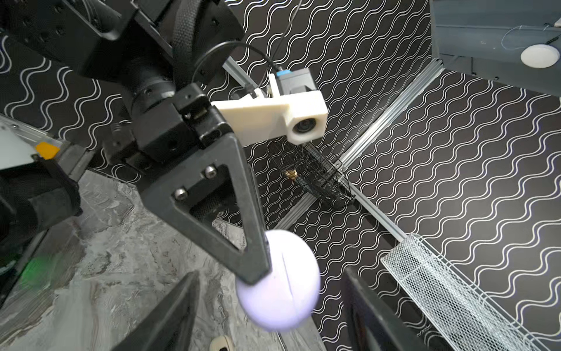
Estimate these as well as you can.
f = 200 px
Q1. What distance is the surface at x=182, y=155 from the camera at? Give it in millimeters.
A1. Roughly 121 millimeters.

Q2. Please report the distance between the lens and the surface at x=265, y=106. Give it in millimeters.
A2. The surface at x=265, y=106 sits about 144 millimeters away.

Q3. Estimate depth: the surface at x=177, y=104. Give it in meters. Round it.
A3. 0.11 meters from the camera.

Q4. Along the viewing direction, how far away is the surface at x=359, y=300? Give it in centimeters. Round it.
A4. 7 centimeters, roughly.

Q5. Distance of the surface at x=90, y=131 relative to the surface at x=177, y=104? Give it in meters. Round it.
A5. 0.53 meters or so.

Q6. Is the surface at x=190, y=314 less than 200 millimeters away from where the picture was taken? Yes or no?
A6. yes

